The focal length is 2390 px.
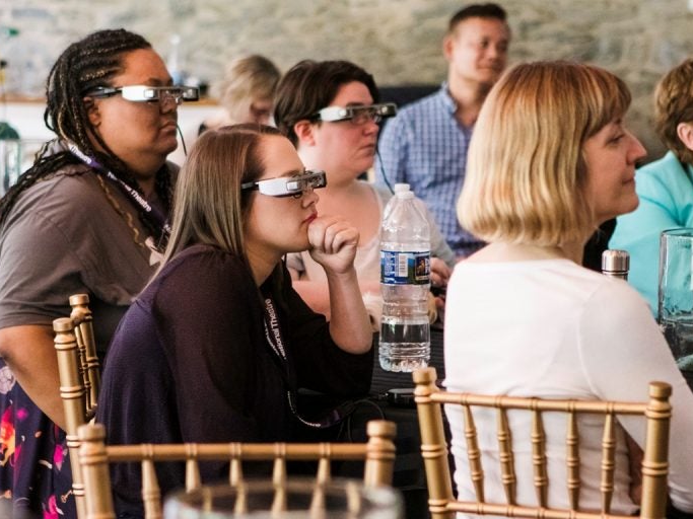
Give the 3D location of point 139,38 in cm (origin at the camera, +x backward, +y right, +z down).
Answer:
(-551, -48, -51)

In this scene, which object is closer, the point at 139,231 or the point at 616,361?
the point at 616,361

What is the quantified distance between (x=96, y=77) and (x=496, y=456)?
2.21m

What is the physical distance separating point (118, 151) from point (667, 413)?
2.67m

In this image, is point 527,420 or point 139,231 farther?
point 139,231

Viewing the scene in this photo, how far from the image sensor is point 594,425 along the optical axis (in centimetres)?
321

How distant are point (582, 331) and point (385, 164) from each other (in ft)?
22.4

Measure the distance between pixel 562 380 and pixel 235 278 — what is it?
894 mm

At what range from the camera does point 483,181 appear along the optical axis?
3.46m

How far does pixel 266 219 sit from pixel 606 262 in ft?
2.50

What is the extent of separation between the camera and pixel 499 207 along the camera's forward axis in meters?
3.39

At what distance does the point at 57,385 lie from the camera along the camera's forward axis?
4.74 m

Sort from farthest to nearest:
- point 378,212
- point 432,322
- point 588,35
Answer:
point 588,35 > point 378,212 > point 432,322

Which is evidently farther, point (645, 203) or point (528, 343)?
point (645, 203)

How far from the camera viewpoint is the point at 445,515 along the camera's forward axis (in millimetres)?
3200

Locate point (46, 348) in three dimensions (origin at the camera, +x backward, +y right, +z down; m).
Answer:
(-4.78, -0.60, 0.18)

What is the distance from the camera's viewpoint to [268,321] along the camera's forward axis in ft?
13.8

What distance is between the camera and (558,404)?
2.95m

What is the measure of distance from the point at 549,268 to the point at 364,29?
11831 millimetres

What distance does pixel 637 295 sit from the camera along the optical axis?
10.3ft

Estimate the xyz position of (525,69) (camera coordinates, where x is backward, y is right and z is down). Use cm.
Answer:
(-348, 26, -28)

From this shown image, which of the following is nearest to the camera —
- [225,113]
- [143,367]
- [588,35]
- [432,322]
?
[143,367]

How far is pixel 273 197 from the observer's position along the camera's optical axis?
13.9 ft
